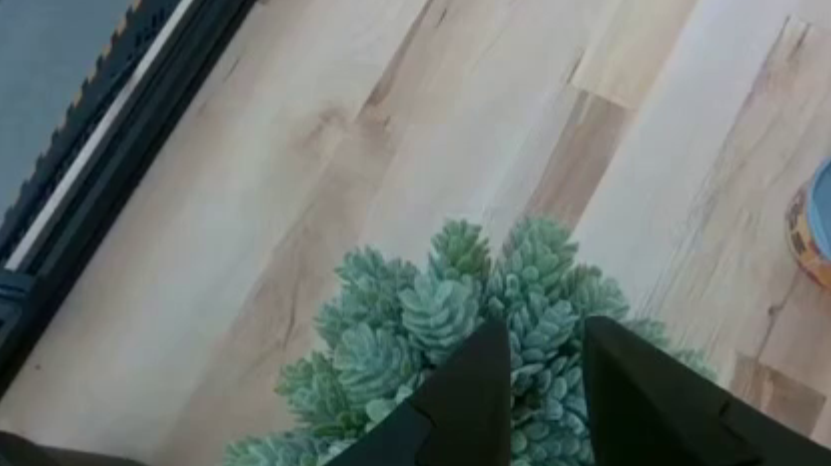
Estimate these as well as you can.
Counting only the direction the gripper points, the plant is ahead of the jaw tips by 2.6 inches.
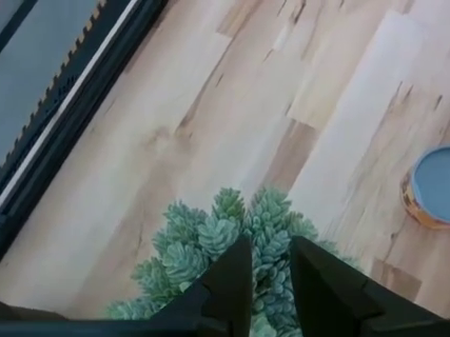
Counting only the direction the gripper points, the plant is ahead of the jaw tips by 3.4 inches.
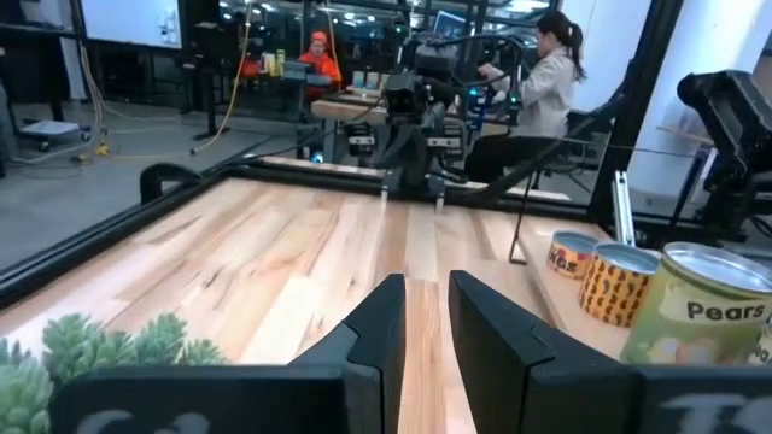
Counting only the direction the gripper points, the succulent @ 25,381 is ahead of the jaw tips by 0.2 inches.
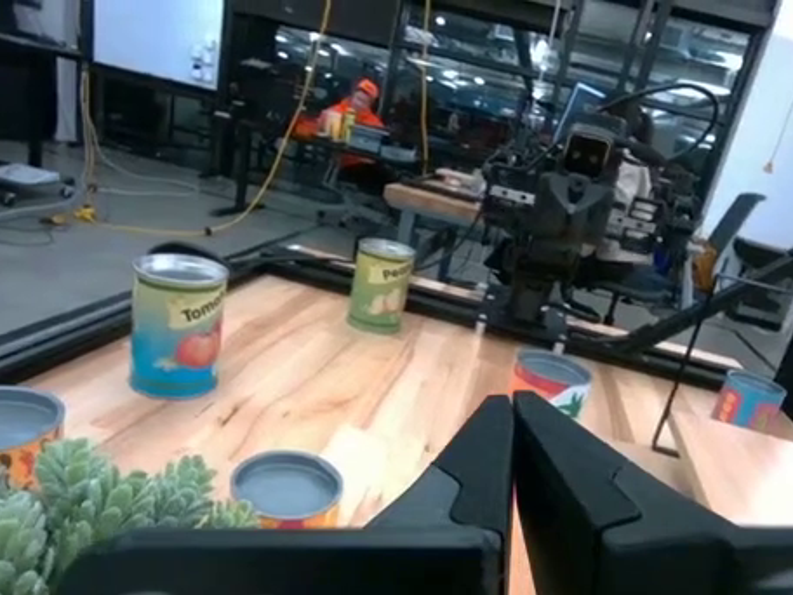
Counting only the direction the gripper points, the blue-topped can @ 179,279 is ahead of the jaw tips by 12.5 inches.
